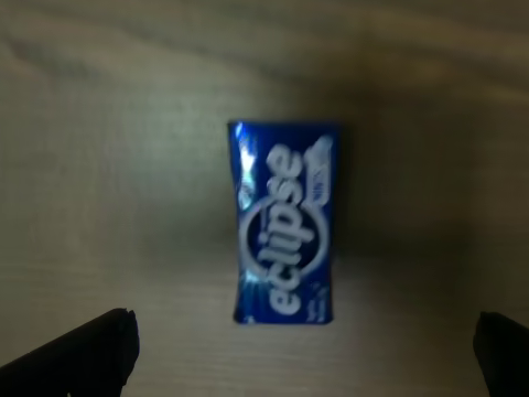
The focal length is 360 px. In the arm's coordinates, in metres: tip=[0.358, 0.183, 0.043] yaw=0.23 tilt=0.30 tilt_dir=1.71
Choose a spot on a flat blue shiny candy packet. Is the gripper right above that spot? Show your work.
Flat blue shiny candy packet: at (281, 224)
Going straight down, the gripper lands at: (309, 267)
Error right in the image ≈ -0.010 m
Error up in the image ≈ 0.016 m
Image right, in the arm's axes = (cos(yaw), sin(yaw)) = (cos(0.23), sin(0.23)) = (0.974, 0.228)
Image up, in the arm's axes = (-sin(yaw), cos(yaw)) = (-0.228, 0.974)
Move = error right × image right + error up × image up = -0.010 × (0.974, 0.228) + 0.016 × (-0.228, 0.974) = (-0.013, 0.013) m
New position = tip + move = (0.358, 0.183) + (-0.013, 0.013) = (0.345, 0.196) m
Length of the move = √((-0.013)² + 0.013²) = 0.018 m
Lined up (within 0.02 m)? 0.018 < 0.02, so yes
